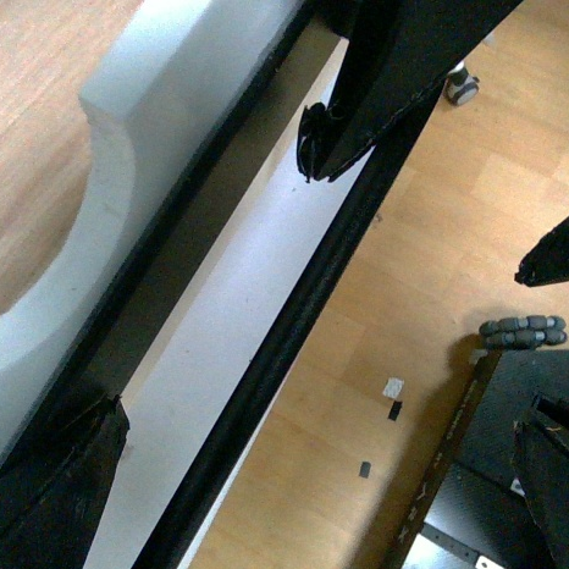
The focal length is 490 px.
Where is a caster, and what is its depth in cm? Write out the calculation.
Position in the image: (524, 331)
Endpoints: (521, 317), (524, 349)
Size in the image = √((524 − 521)² + (349 − 317)²) = 32 px
Real size ≈ 5.5 cm
Depth = focal length × real size / size in the image = 490 × 5.5 / 32 = 84.2 cm
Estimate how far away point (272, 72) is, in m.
0.078
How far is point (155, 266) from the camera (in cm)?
8.2
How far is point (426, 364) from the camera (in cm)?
93.2
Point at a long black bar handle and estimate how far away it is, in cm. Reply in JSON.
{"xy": [280, 354], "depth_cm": 10.2}
